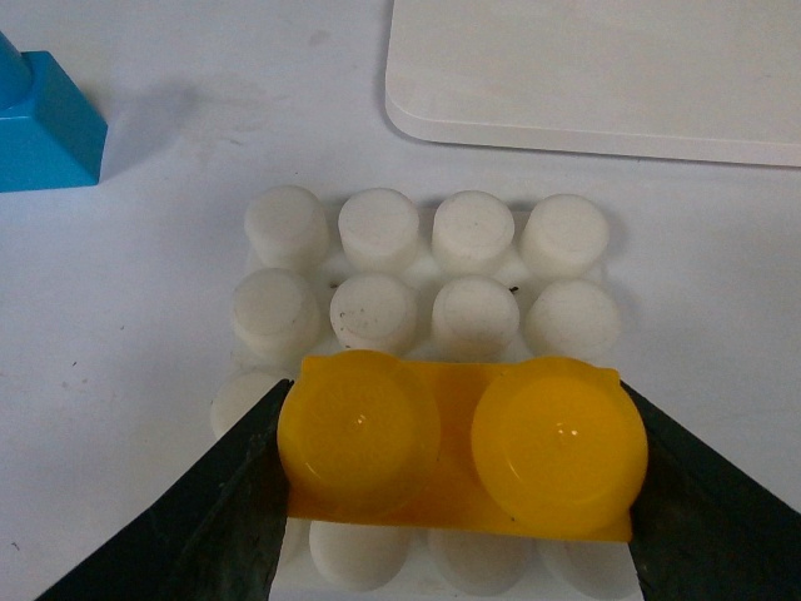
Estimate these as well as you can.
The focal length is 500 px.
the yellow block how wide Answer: 28 mm
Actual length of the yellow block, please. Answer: 56 mm
